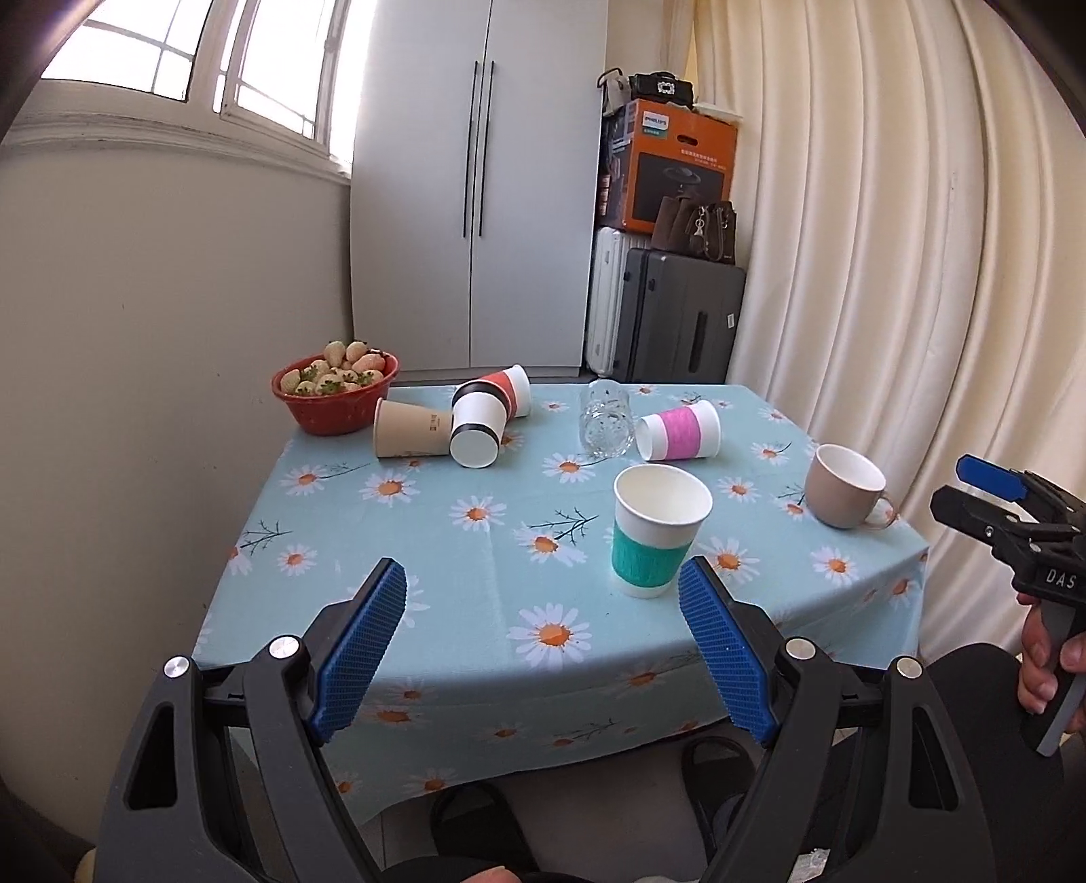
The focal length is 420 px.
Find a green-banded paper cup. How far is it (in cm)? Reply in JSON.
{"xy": [662, 507], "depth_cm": 32.7}
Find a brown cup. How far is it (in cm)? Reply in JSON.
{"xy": [405, 430], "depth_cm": 44.9}
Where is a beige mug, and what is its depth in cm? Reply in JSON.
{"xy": [842, 488], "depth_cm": 37.3}
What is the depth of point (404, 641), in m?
0.272
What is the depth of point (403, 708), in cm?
26.2
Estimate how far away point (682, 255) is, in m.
1.256
